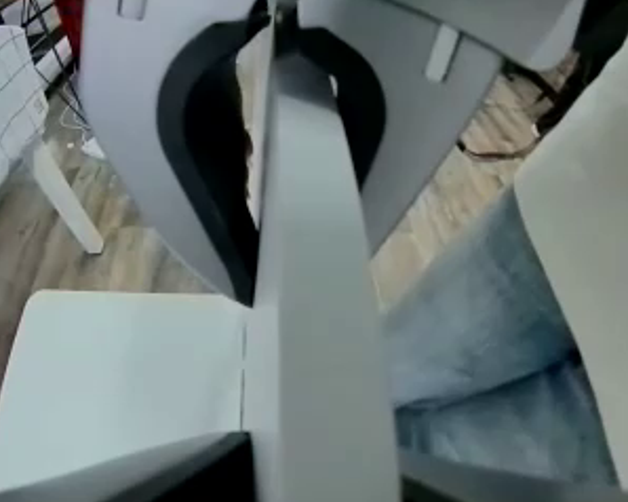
whether the spot at pixel <361, 498> is farther from the viewer than the spot at pixel <41, 287>
(A) Yes
(B) No
B
The spot at pixel <114, 192> vs the spot at pixel <325, 121>, which is nearer the lens?
(A) the spot at pixel <325, 121>
(B) the spot at pixel <114, 192>
A
the spot at pixel <471, 479> further from lens than the spot at pixel <57, 144>
(A) No
(B) Yes
A
How far back from the lens is the spot at pixel <3, 222>?
(A) 267 millimetres
(B) 498 millimetres
(C) 928 millimetres
C
What distance separates the spot at pixel <325, 121> from the spot at pixel <471, 479>?
(A) 110 millimetres
(B) 164 millimetres
A
